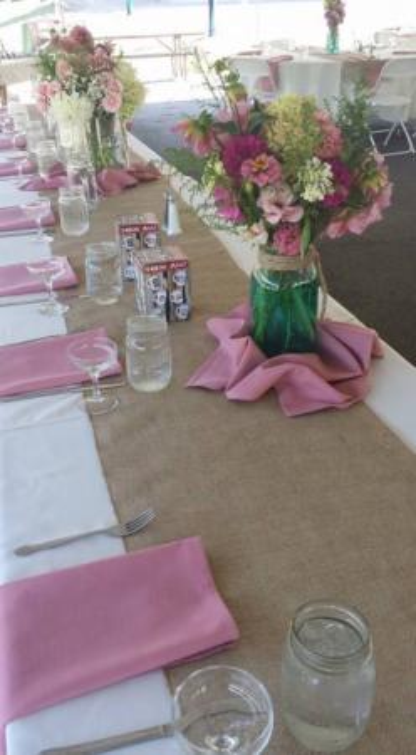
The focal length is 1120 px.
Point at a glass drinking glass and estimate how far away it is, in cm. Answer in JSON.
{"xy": [94, 366], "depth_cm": 166.4}
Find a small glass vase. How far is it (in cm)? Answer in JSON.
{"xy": [284, 306], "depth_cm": 167.6}
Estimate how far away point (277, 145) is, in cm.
152.0
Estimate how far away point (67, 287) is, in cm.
205.4
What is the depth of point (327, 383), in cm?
166.0
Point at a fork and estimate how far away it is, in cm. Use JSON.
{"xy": [101, 531], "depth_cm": 140.6}
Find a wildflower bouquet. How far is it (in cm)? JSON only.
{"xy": [287, 192], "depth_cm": 153.9}
